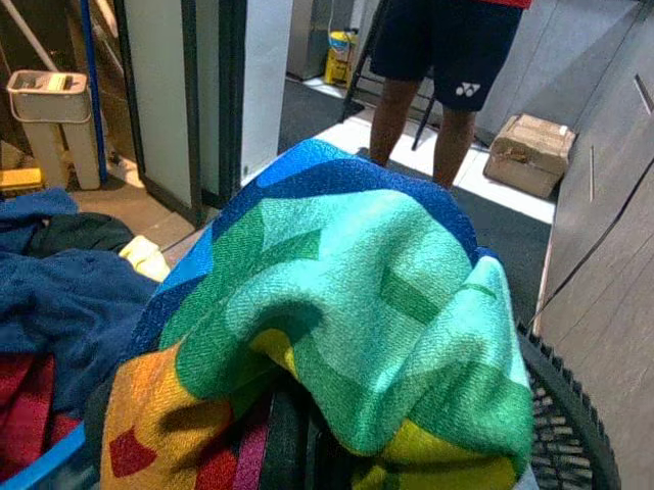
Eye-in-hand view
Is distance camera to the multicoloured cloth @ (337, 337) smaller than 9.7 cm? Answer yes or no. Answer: yes
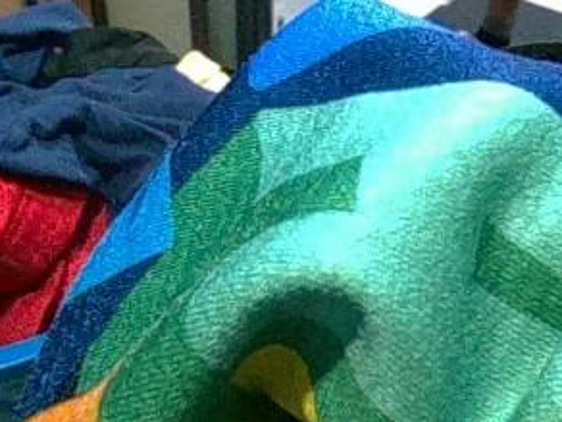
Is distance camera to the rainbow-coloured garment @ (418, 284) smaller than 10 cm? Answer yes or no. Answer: yes
